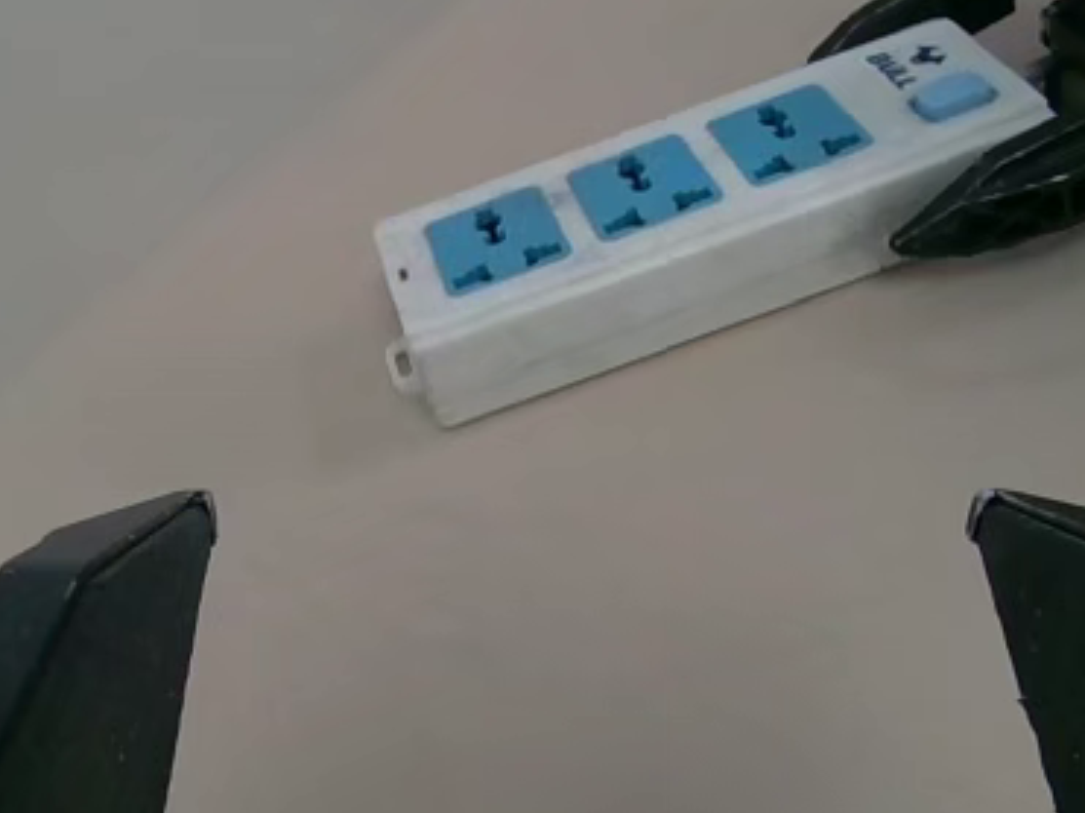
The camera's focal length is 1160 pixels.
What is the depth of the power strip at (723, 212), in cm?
28.2
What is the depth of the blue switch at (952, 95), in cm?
27.5
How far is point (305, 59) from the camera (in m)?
0.43
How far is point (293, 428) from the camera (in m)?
0.32
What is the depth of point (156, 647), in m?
0.09
